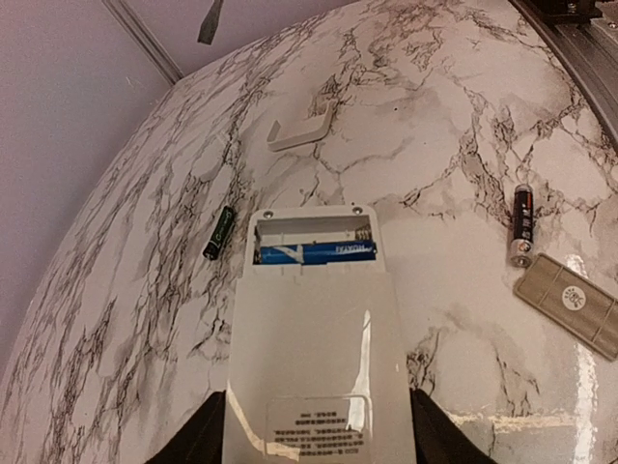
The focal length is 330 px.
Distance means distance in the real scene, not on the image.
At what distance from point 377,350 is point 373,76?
260mm

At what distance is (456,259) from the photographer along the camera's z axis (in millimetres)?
144

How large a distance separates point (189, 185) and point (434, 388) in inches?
11.17

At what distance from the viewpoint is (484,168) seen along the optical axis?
16.4 cm

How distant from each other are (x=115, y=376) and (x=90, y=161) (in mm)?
518

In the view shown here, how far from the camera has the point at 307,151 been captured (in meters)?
0.247

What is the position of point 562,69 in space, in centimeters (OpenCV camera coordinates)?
(18.9, -13.0, 17.7)

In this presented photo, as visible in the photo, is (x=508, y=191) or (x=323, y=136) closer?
(x=508, y=191)

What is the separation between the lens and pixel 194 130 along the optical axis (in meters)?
0.402

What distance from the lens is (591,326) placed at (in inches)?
3.74

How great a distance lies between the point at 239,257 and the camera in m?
0.212

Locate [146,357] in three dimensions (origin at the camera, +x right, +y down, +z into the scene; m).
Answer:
(-0.119, 0.083, 0.200)

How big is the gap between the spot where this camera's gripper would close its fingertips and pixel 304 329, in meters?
0.026

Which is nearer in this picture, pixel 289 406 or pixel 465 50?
pixel 289 406

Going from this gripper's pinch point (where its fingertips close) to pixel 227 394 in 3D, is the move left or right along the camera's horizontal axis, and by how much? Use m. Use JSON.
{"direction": "left", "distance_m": 0.027}

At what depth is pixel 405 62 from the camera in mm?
267

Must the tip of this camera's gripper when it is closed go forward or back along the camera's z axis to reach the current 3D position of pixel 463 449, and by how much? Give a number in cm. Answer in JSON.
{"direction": "back", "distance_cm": 3.6}

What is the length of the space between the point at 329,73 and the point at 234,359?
12.20 inches

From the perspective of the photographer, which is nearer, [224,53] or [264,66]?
[264,66]

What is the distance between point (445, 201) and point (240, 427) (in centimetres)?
14.4

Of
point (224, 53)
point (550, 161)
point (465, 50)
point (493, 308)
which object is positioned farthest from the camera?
point (224, 53)

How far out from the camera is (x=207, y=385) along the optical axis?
0.540 feet

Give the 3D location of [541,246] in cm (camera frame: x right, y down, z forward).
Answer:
(10.4, 0.4, 12.5)

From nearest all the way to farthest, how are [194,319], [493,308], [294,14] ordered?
[493,308] → [194,319] → [294,14]

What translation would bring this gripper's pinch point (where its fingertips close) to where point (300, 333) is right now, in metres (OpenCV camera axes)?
(-0.005, -0.024, 0.004)

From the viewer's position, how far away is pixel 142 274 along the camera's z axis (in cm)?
26.0

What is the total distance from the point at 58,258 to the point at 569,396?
0.616 m
